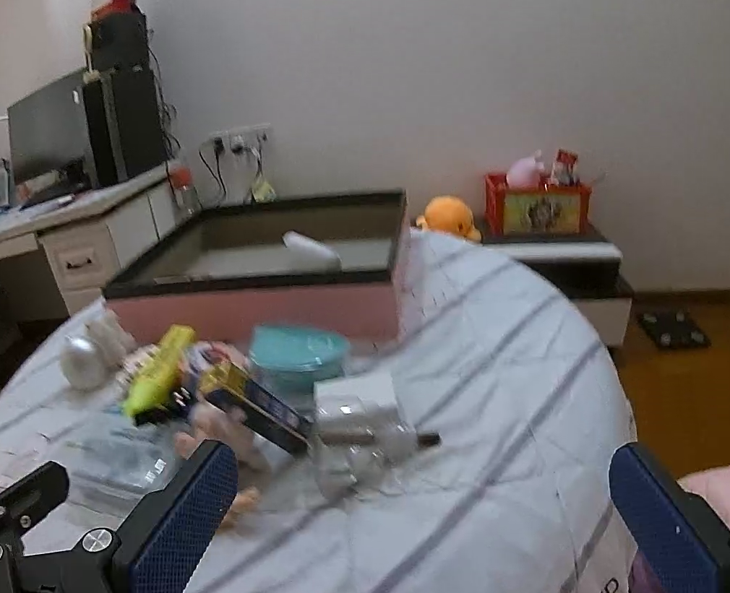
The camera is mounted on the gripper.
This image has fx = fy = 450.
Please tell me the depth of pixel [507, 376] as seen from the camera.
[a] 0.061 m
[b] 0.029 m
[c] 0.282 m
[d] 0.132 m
c

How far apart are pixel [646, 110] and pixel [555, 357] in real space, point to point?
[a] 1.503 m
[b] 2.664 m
a

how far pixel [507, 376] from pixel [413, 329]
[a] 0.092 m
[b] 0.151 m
a

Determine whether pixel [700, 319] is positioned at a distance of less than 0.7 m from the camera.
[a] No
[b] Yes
a

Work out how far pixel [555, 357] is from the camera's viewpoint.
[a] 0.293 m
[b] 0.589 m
a

